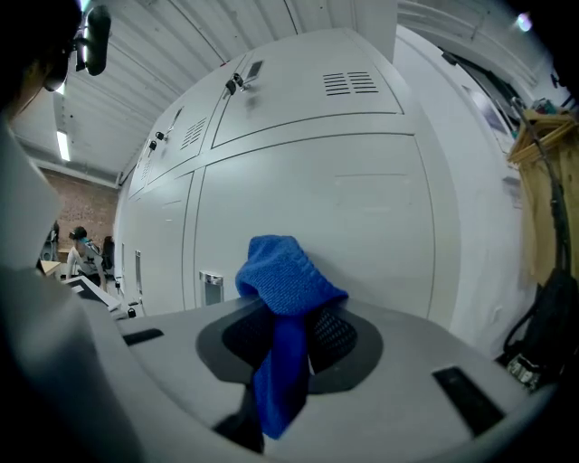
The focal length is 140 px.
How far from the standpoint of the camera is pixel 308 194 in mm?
122

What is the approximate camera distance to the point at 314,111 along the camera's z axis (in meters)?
0.131

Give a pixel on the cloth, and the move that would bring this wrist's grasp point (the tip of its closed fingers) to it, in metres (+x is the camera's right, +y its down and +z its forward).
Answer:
(284, 294), offset (0.003, -0.014, -0.031)

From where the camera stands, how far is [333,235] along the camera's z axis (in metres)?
0.111

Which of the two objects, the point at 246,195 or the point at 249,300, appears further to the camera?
the point at 246,195

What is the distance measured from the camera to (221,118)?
0.615 feet

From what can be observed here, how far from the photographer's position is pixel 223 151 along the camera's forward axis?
0.168 metres

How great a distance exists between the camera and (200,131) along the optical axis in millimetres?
204

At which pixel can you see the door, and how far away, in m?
(308, 216), 0.120 m

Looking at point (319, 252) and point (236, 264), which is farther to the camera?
point (236, 264)

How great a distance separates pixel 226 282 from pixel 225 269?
1.6 centimetres

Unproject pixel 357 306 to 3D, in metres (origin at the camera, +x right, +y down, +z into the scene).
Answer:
(0.041, 0.048, 0.073)

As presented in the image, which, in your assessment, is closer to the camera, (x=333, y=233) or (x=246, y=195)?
(x=333, y=233)

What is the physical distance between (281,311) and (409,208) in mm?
125

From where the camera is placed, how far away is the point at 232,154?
16.0 centimetres

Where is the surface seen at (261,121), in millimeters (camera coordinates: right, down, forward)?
(-38, -142, 153)

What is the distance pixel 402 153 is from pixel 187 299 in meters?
0.316

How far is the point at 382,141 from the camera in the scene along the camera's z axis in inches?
4.11

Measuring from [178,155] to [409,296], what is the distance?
0.414 m
